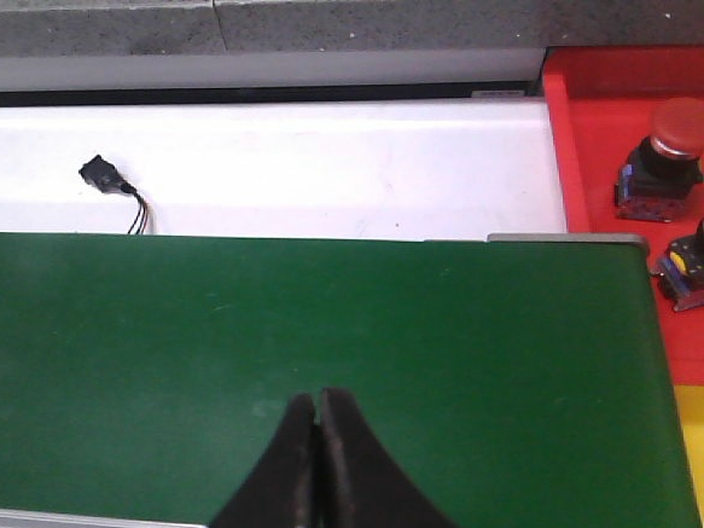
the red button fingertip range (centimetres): 29.9
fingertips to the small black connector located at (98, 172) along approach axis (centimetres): 33.1
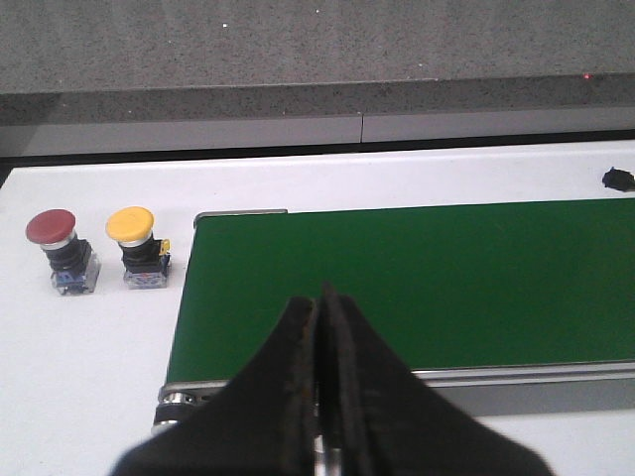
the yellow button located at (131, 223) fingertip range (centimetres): 32.6
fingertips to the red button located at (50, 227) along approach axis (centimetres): 27.7
